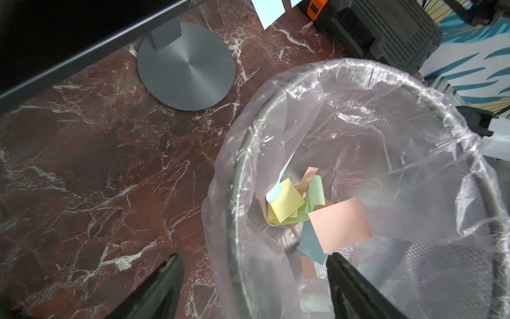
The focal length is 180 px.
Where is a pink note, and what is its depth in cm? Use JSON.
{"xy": [339, 222], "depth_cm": 26.0}
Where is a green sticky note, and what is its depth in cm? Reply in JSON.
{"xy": [316, 191], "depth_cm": 29.0}
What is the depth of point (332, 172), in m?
0.279
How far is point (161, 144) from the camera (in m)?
0.355
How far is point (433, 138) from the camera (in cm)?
17.5
